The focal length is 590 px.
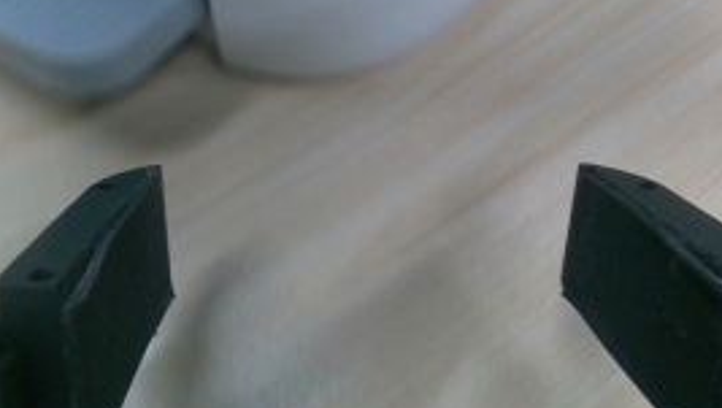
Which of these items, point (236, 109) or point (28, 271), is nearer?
point (28, 271)

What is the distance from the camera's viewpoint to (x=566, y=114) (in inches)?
6.11

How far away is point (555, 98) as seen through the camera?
15.7 centimetres

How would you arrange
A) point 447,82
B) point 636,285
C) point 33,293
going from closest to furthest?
point 33,293, point 636,285, point 447,82

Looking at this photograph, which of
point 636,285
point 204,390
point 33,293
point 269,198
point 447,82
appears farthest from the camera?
point 447,82

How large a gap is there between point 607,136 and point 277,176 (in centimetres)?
8.4

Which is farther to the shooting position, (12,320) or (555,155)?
(555,155)

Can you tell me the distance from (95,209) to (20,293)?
1.9cm

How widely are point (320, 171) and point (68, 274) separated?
3.08 inches

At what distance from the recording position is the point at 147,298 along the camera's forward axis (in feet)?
0.284

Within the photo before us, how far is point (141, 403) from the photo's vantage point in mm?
109

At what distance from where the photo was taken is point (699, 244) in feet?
0.253

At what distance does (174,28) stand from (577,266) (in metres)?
0.093

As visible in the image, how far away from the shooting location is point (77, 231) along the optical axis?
73 mm

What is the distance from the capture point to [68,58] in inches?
4.28

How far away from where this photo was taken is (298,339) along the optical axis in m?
0.119

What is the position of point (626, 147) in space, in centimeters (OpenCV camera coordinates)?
(6.6, -1.4, 15.2)

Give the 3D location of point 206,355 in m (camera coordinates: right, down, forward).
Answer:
(-0.030, 0.030, 0.115)

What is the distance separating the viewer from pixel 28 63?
0.113 m

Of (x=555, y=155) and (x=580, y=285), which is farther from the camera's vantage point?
(x=555, y=155)

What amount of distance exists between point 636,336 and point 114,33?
0.106 m

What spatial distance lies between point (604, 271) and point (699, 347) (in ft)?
0.062

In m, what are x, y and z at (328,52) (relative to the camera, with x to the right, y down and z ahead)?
(-0.008, -0.038, 0.145)
